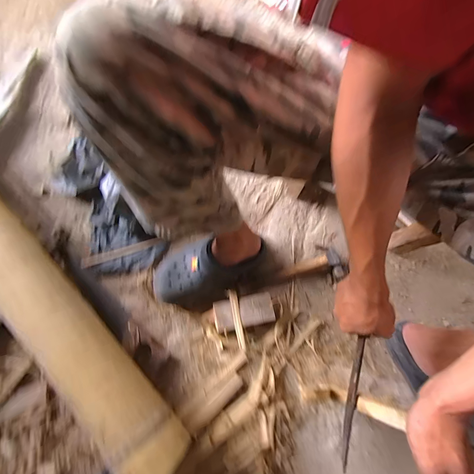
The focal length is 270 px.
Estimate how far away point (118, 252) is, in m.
0.655
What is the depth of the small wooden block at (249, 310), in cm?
61.1
